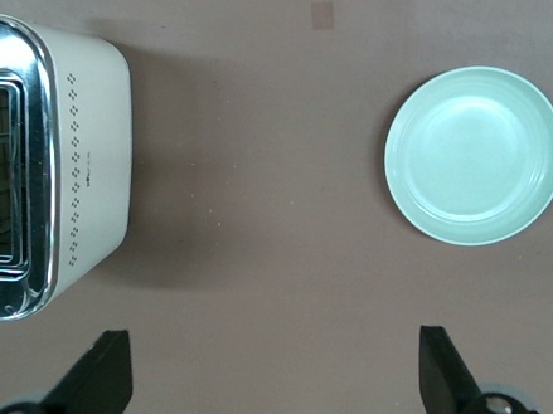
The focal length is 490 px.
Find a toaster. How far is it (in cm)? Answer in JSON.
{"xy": [32, 100], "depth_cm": 37.0}
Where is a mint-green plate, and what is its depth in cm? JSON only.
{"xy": [474, 161], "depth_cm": 55.2}
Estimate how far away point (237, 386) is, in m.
0.598
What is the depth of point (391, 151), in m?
0.538
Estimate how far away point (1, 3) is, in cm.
53.8
